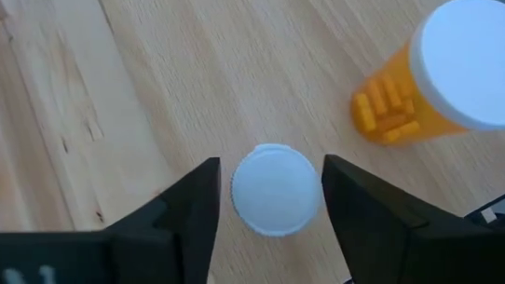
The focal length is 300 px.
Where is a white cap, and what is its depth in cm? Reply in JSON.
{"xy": [277, 190], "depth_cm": 9.0}
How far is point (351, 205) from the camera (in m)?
0.082
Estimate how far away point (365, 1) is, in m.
0.175
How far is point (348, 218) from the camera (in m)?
0.083
